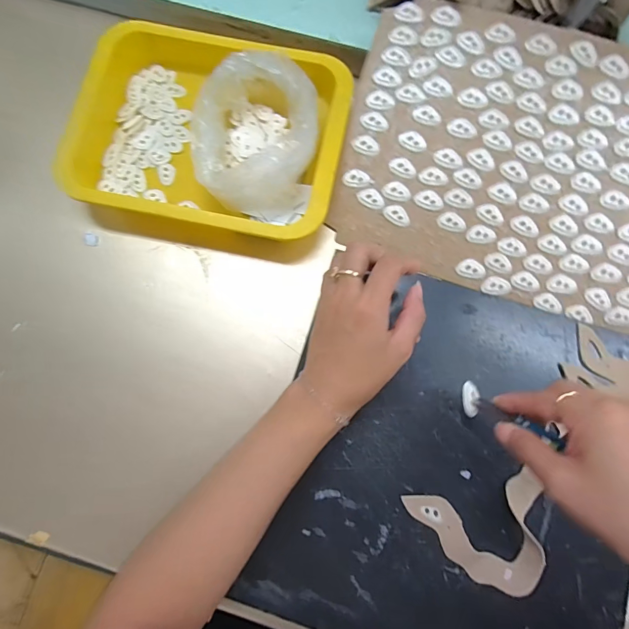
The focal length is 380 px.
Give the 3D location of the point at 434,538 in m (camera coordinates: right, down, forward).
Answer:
(0.096, 0.180, 0.309)

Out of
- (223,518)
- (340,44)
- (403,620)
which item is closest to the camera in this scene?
(223,518)

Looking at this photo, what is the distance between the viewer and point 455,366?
0.34 meters

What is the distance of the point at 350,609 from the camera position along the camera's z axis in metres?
0.30

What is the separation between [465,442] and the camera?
32.5cm

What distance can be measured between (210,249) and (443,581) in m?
0.35

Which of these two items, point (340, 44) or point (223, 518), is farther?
point (340, 44)

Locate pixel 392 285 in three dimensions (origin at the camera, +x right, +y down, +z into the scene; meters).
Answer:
(0.055, -0.020, 0.270)

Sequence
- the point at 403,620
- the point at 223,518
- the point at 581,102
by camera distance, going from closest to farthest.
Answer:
the point at 223,518 → the point at 403,620 → the point at 581,102

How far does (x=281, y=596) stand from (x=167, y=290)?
28.7 centimetres

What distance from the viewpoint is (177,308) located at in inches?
15.06

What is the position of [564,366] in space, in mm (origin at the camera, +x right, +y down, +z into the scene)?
(218, 45, 335)

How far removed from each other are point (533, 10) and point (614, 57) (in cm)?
8.5

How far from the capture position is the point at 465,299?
0.35m

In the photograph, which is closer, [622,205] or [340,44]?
[622,205]

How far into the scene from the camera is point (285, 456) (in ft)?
0.92

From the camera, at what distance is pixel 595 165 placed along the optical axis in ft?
1.14

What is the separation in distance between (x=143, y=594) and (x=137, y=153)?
0.38m

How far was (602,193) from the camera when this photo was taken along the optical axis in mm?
350

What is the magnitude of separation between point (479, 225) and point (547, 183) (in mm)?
70

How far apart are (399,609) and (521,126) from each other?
42.3 centimetres

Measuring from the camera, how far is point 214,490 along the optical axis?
280mm
